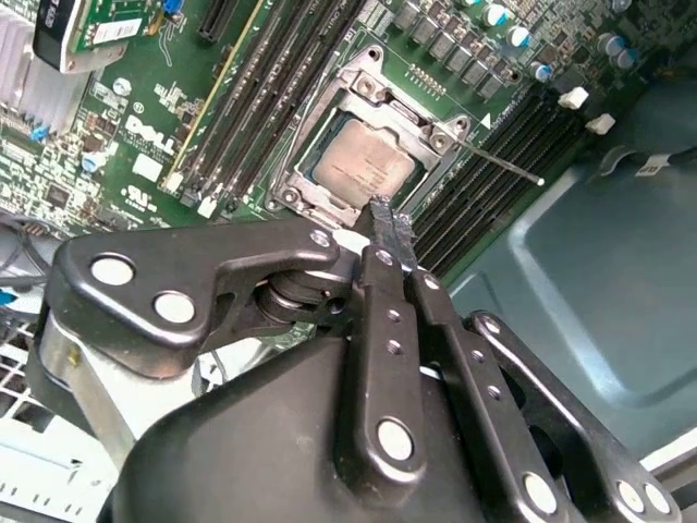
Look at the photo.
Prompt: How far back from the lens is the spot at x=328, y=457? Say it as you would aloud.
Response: six centimetres

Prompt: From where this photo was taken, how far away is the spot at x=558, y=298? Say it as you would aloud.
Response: twenty centimetres

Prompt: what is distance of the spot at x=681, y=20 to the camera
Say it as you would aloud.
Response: nineteen centimetres

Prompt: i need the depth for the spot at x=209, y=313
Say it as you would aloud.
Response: seven centimetres

